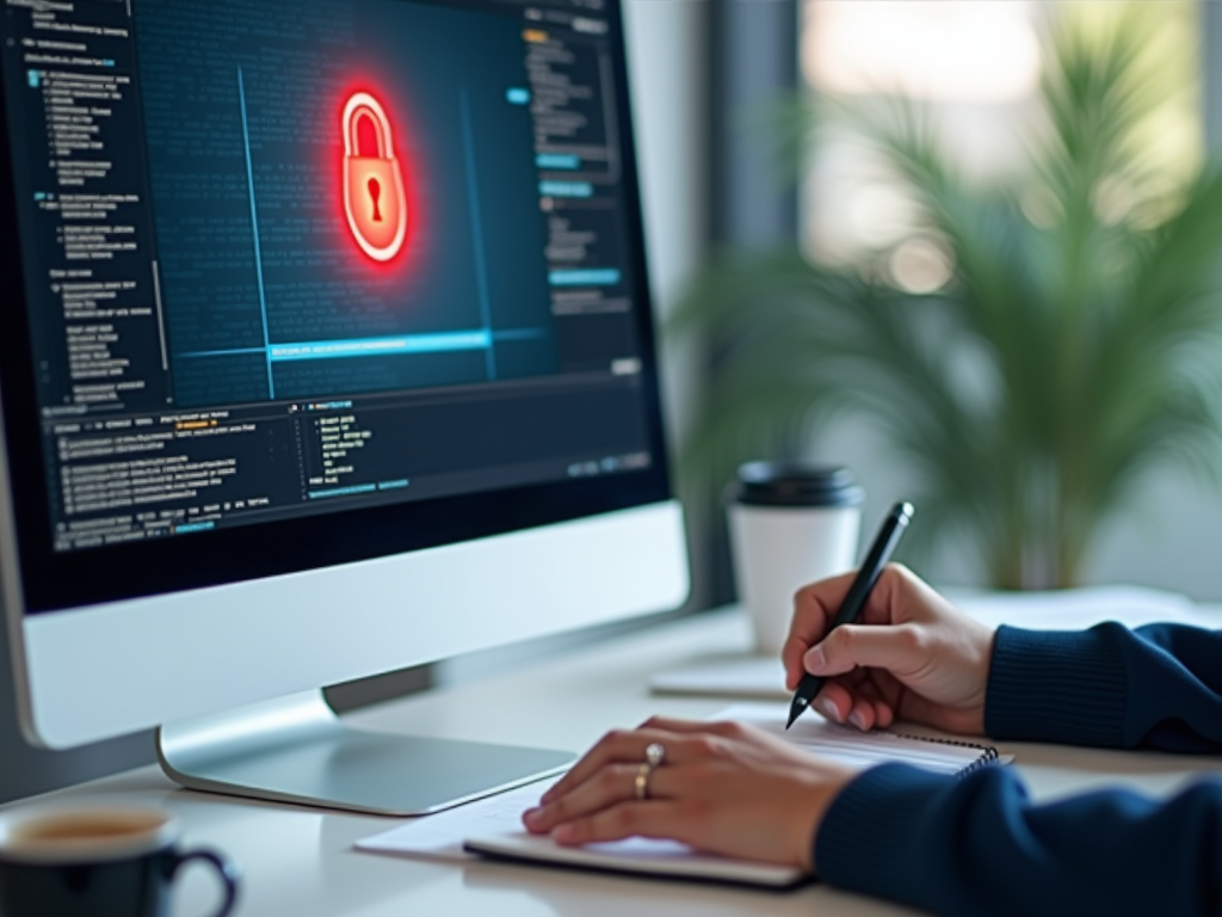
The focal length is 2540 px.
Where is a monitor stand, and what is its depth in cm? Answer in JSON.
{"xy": [340, 761], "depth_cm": 134.7}
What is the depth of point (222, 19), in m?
1.257
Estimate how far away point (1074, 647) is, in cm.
137.3
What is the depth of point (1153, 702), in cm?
133.7
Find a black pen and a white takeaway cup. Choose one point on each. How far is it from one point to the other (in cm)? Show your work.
Black pen: at (856, 596), depth ~ 141.6 cm
White takeaway cup: at (788, 539), depth ~ 163.3 cm
Difference across the image ~ 3.4 cm
Depth difference = 163.3 - 141.6 = 21.7 cm
Total distance = sqrt(difference across the image**2 + depth difference**2) = sqrt(3.4**2 + 21.7**2) = 22.0 cm
